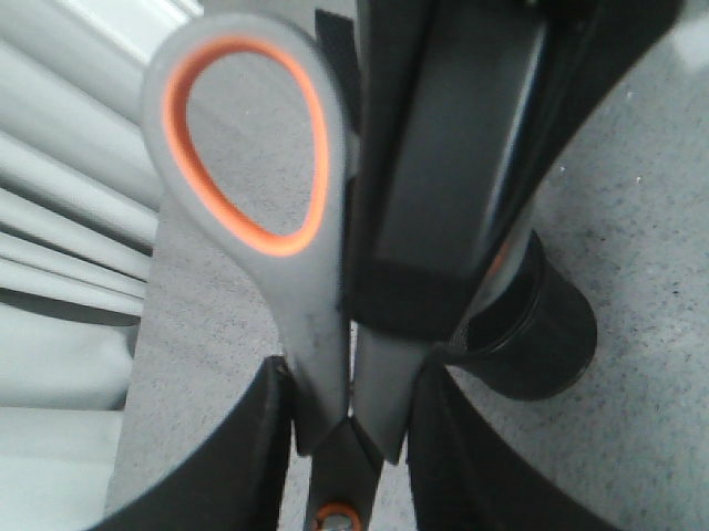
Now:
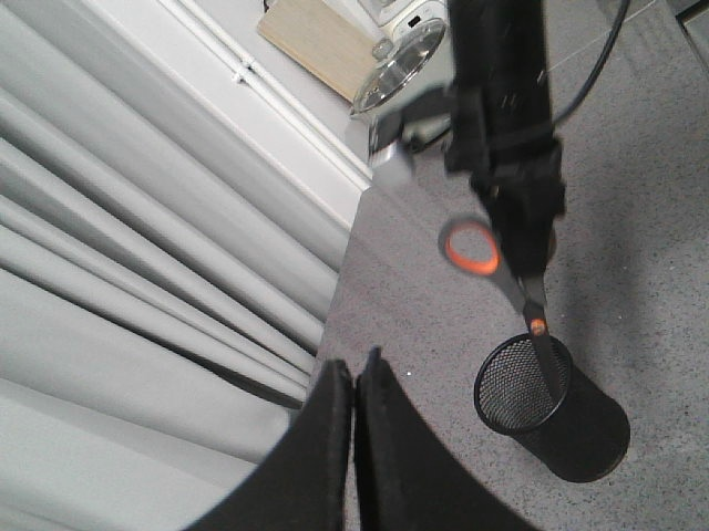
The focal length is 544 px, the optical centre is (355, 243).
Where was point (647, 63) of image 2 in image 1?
out of view
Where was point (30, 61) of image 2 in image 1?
out of view
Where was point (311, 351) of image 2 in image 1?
[143, 248]
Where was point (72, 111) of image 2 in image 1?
out of view
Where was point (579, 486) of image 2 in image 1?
[532, 405]
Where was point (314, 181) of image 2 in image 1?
[121, 19]
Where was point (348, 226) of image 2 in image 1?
hidden
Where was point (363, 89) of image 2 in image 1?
out of view
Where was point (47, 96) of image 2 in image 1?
out of view
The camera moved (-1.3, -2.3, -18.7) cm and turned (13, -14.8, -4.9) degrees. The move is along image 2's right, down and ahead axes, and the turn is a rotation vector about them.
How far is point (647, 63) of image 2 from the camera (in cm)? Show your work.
Match in image 1: out of view, so can't triangulate
Depth by eye ≈ 71.6 cm
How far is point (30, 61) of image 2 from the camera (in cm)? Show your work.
Match in image 1: out of view, so can't triangulate
Depth by eye ≈ 76.2 cm
